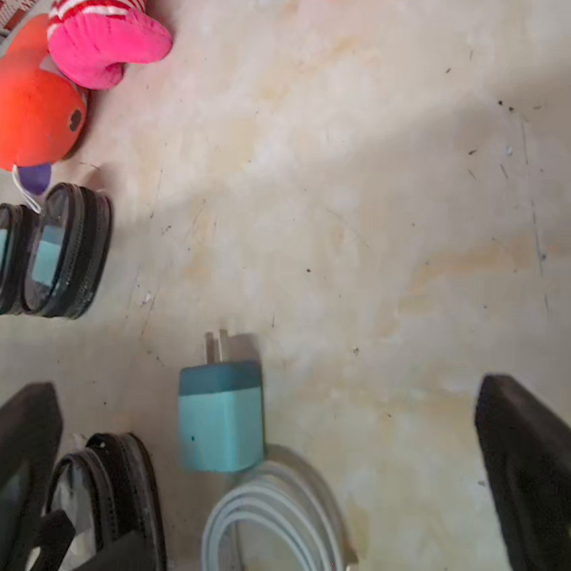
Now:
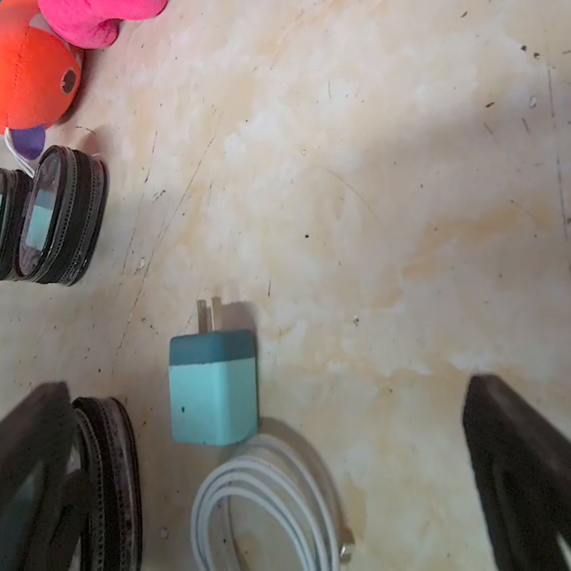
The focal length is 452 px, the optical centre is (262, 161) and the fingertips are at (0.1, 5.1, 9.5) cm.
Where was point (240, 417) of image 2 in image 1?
[248, 445]
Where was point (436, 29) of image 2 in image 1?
[424, 83]
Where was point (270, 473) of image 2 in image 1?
[277, 496]
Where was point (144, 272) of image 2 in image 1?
[150, 305]
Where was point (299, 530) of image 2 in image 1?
[306, 551]
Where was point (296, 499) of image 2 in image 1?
[303, 521]
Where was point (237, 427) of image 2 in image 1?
[245, 454]
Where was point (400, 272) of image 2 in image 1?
[396, 304]
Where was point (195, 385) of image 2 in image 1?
[204, 414]
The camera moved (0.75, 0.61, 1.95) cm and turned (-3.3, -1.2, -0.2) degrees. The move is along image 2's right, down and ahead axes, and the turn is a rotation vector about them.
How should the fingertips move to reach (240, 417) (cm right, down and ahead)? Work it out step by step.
In image 1: (248, 445)
Lens distortion: small
Without the rotation = (248, 445) rotated by (3.3, 1.2, 0.2) degrees = (257, 410)
Parallax in x = 257 - 240 = 17 px
Pixels from centre = 257 - 262 = -5 px
Depth = (focal length × move right - pixels from centre × move ahead) / parallax = (452 × 0.75 - (-5) × 1.95) / 17 = (339 - (-9.75)) / 17 = 348.75 / 17 = 20.5 cm
Right of the camera ≈ -1.0 cm
Down from the camera ≈ 10.9 cm
From the fingertips = (right, down, depth) - fingertips = (-1.0, 10.9, 20.5) - (0.1, 5.1, 9.5) = (-1.1, 5.8, 11.0) cm
Is that point where the fingertips would close? no
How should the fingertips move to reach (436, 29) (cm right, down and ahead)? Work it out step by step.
In image 1: (424, 83)
Lens distortion: small, but non-square pixels can throw off triangulation
Estimated depth ≈ 20.2 cm
Right of the camera ≈ 7.8 cm
Down from the camera ≈ -5.5 cm
From the fingertips = (right, down, depth) - fingertips = (7.8, -5.5, 20.2) - (0.1, 5.1, 9.5) = (7.7, -10.6, 10.7) cm
Is that point where the fingertips would close? no
